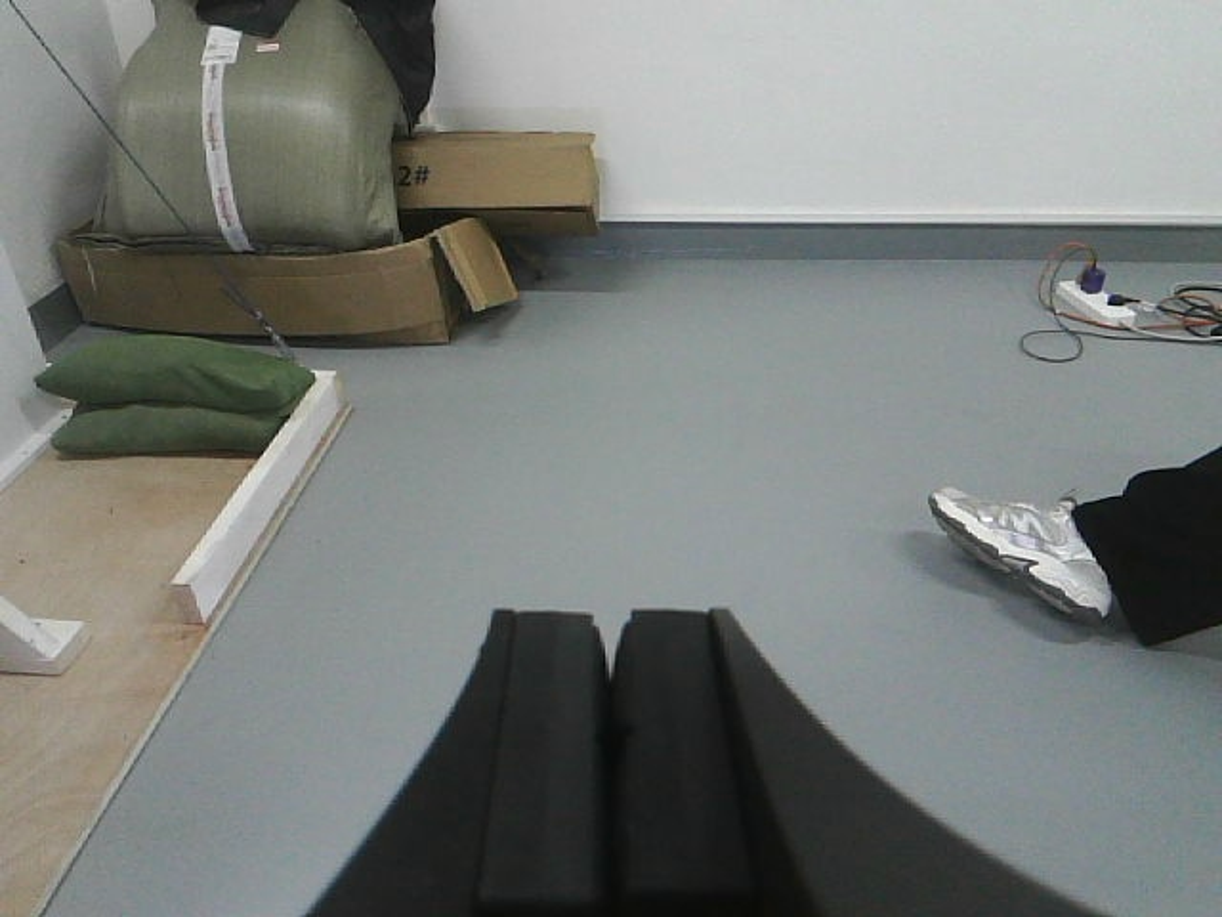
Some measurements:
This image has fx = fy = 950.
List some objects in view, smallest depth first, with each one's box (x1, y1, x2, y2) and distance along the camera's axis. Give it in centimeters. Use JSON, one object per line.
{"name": "black cloth", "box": [1073, 449, 1222, 646], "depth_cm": 130.4}
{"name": "white sneaker", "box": [928, 487, 1111, 619], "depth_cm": 139.3}
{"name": "wooden board", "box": [172, 373, 349, 623], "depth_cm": 144.0}
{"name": "wooden board", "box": [0, 401, 346, 917], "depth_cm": 158.1}
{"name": "green sandbag", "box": [34, 334, 315, 413], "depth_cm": 174.9}
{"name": "green sandbag", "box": [52, 405, 284, 457], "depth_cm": 177.2}
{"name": "green sandbag", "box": [95, 0, 405, 250], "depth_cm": 201.0}
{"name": "cardboard box", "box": [57, 218, 517, 344], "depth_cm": 213.3}
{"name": "cardboard box", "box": [393, 132, 598, 235], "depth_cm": 227.2}
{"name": "white power strip", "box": [1054, 281, 1136, 327], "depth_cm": 231.5}

